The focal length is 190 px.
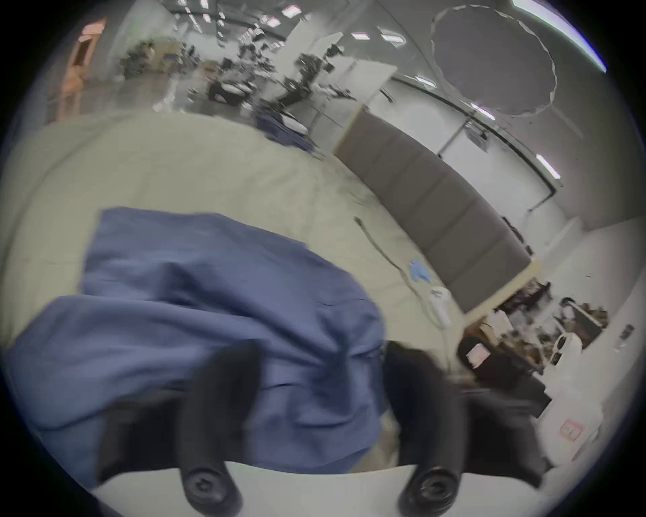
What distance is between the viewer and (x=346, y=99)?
7.394ft

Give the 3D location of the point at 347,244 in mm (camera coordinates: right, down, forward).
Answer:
(58, -35, 457)

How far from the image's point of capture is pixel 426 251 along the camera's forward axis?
732 millimetres

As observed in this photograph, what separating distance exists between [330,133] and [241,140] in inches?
101.93

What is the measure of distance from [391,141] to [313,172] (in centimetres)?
46.3

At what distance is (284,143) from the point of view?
74.7cm

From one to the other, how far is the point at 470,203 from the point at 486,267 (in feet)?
0.838

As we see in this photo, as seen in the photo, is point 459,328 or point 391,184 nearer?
point 459,328

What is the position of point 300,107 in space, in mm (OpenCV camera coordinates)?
(-462, -3107, 3104)

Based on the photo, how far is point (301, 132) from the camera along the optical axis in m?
2.160

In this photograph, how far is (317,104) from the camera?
2.742m

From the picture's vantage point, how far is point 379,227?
0.648 meters

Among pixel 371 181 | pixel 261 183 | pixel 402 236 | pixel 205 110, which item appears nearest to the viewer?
pixel 261 183

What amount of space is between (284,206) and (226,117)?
278.2 centimetres

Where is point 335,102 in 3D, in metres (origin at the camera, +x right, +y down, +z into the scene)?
(0.197, -2.545, 2.425)

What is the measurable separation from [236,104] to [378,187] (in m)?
3.540

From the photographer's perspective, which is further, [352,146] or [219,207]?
[352,146]

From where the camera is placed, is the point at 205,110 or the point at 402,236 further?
the point at 205,110

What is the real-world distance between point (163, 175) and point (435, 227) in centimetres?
89.1

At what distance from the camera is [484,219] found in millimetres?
545

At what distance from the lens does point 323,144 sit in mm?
2733

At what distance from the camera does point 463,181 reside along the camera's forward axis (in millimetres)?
589

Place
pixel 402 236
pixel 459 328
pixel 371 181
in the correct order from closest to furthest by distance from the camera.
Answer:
pixel 459 328, pixel 402 236, pixel 371 181
